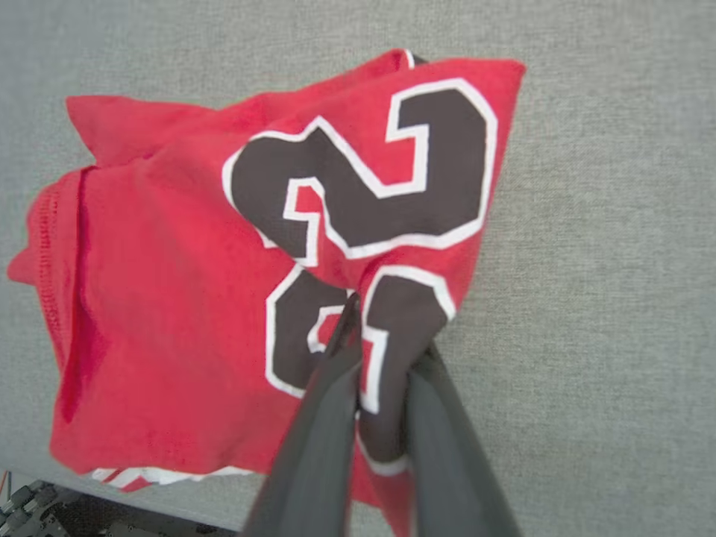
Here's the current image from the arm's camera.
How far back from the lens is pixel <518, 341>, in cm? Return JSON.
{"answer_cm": 14.6}
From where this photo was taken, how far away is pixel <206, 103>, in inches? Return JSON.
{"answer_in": 7.6}
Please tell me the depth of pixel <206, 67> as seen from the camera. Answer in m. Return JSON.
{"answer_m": 0.196}
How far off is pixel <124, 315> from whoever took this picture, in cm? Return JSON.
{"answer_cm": 15.9}
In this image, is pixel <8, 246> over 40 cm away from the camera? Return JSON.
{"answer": false}
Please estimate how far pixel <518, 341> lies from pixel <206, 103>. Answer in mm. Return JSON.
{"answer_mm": 192}
